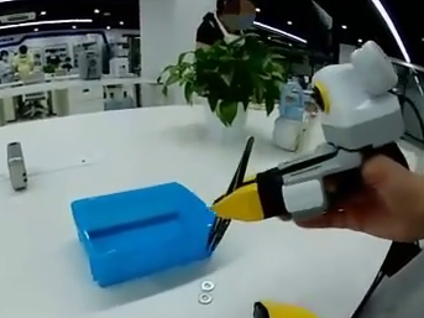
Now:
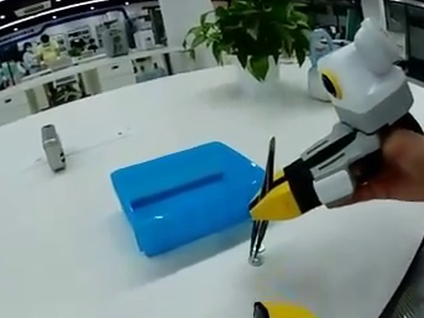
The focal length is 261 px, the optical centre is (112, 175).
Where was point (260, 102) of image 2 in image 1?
[225, 145]
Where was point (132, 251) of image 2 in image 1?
[87, 280]
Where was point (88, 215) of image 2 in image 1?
[45, 239]
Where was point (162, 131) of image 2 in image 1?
[124, 164]
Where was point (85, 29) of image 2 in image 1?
[63, 46]
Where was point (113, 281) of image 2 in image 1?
[66, 306]
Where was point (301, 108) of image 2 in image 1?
[264, 155]
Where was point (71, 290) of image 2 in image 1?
[24, 310]
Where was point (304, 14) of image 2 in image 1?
[280, 65]
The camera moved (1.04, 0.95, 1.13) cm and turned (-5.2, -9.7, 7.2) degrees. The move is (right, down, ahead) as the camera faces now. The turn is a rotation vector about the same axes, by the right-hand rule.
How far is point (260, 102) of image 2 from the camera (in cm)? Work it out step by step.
Match in image 1: (225, 145)
Lens distortion: too large to triangulate
Estimated depth: about 61.6 cm
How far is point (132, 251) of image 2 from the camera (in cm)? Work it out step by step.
Match in image 1: (87, 280)
Lens distortion: too large to triangulate
Estimated depth: about 28.6 cm
